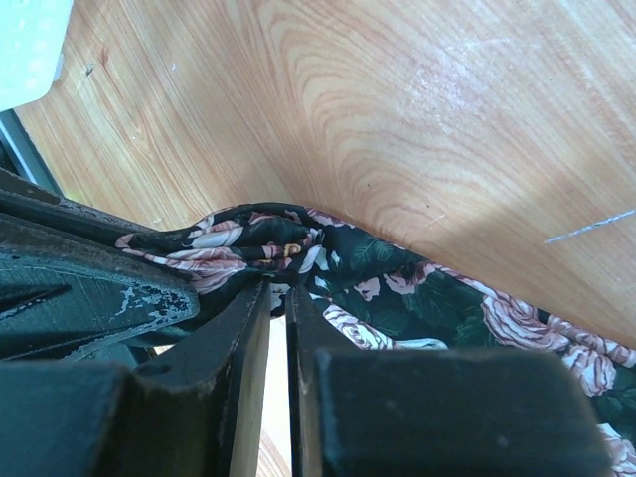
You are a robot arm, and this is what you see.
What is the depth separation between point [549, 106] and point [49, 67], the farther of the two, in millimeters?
79

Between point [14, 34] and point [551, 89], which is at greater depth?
point [14, 34]

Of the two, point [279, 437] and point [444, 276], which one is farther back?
point [279, 437]

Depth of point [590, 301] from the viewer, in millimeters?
127

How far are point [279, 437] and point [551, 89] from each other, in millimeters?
183

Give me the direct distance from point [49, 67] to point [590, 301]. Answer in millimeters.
244

